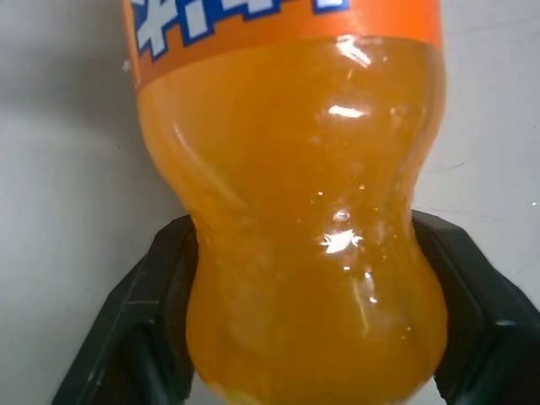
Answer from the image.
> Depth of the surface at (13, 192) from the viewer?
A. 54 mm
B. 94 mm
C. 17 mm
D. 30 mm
B. 94 mm
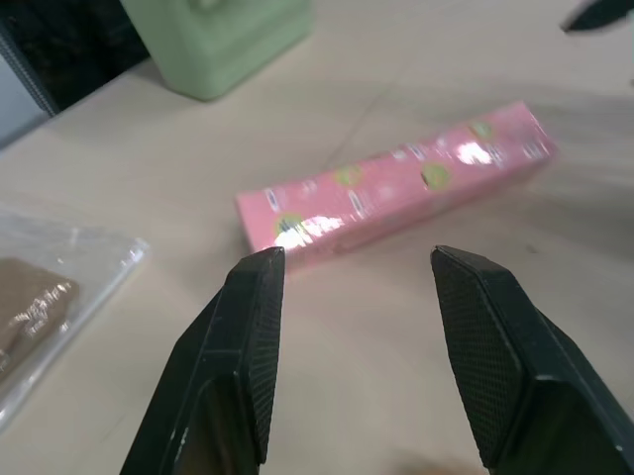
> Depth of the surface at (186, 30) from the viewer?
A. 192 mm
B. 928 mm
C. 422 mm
C. 422 mm
